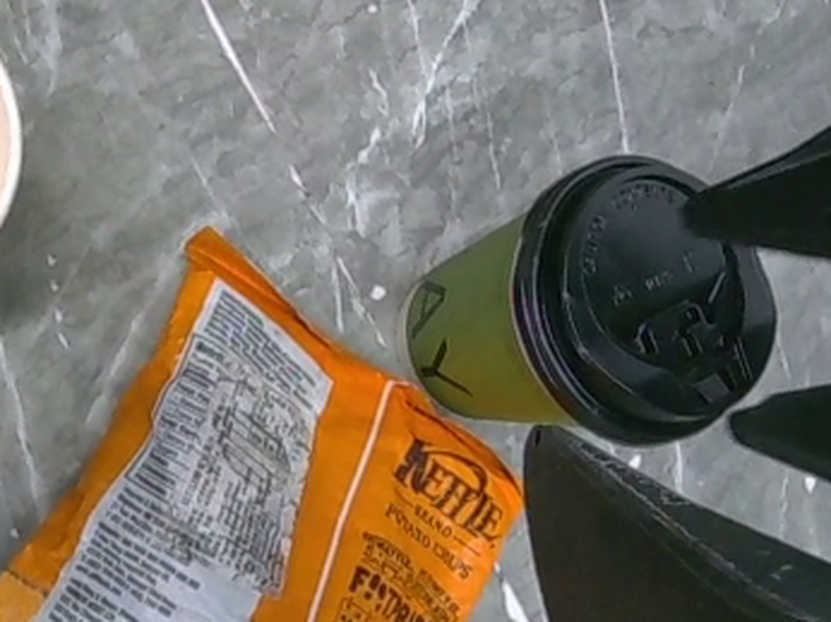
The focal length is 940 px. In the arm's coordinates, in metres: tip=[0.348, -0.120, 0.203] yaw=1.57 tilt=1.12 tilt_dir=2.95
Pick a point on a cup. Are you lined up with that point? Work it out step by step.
Cup: at (592, 313)
Going straight down, the gripper lands at: (82, 478)
Gap right in the picture: about 0.129 m
Gap up in the picture: about 0.048 m
Picture right, in the arm's axes = (cos(yaw), sin(yaw)) = (cos(1.57), sin(1.57)) = (0.001, 1.000)
Picture up, in the arm's axes = (-sin(yaw), cos(yaw)) = (-1.000, 0.001)
Move = gap right * picture right + gap up * picture up = 0.129 * (0.001, 1.000) + 0.048 * (-1.000, 0.001) = (-0.048, 0.129) m
New position = tip + move = (0.348, -0.120) + (-0.048, 0.129) = (0.300, 0.009) m
Length of the move = sqrt((-0.048)^2 + 0.129^2) = 0.138 m
Lined up (within 0.02 m)? 0.138 >= 0.02, so no
